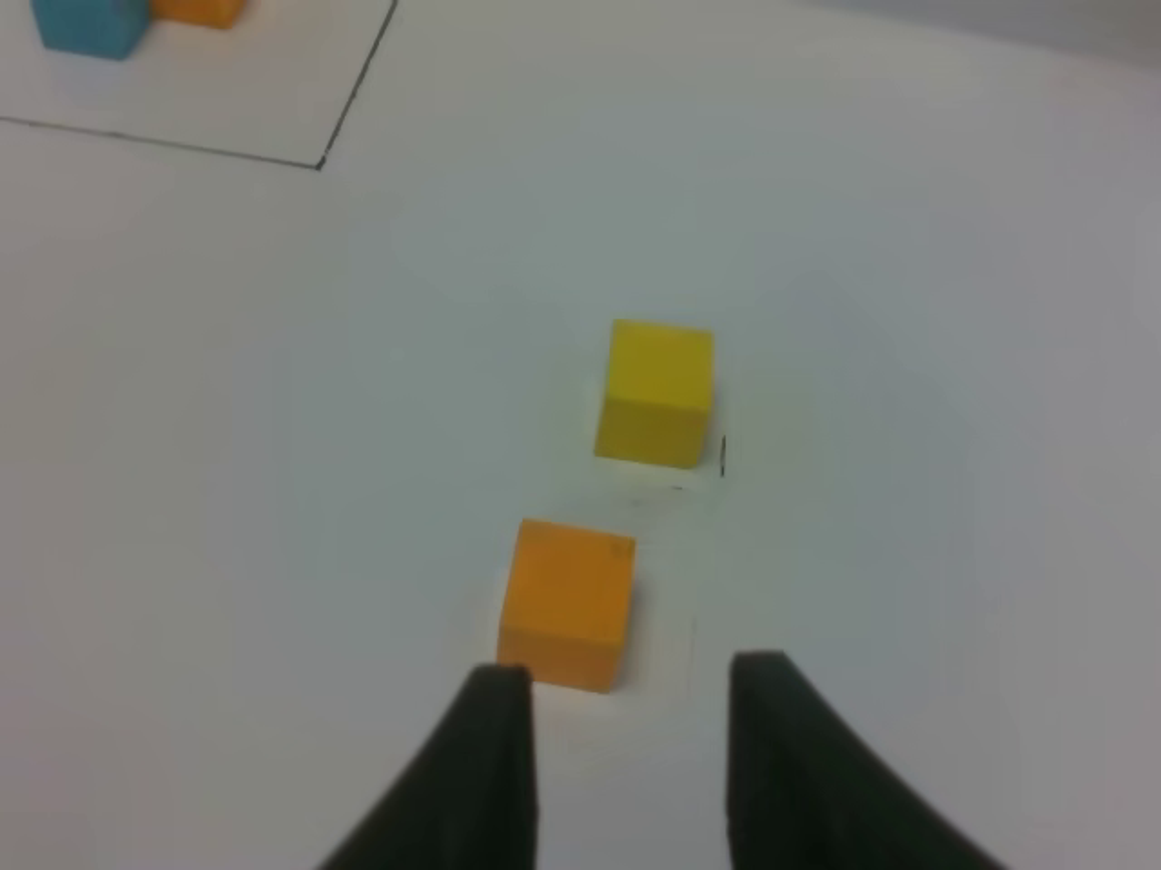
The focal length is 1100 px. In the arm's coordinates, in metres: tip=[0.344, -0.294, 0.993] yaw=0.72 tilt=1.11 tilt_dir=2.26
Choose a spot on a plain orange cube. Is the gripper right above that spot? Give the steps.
Plain orange cube: pixel (568, 604)
Where the gripper would land: below the picture
Offset right in the picture ≈ 0.014 m
Offset up in the picture ≈ 0.134 m
Picture right, in the arm's axes = (cos(yaw), sin(yaw)) = (cos(0.72), sin(0.72)) = (0.752, 0.659)
Picture up, in the arm's axes = (-sin(yaw), cos(yaw)) = (-0.659, 0.752)
Move = offset right * picture right + offset up * picture up = 0.014 * (0.752, 0.659) + 0.134 * (-0.659, 0.752) = (-0.078, 0.110) m
Goal = tip + move = (0.344, -0.294) + (-0.078, 0.110) = (0.266, -0.184) m
Length of the move = sqrt((-0.078)^2 + 0.110^2) = 0.135 m
Lined up (within 0.02 m)? 0.135 >= 0.02, so no
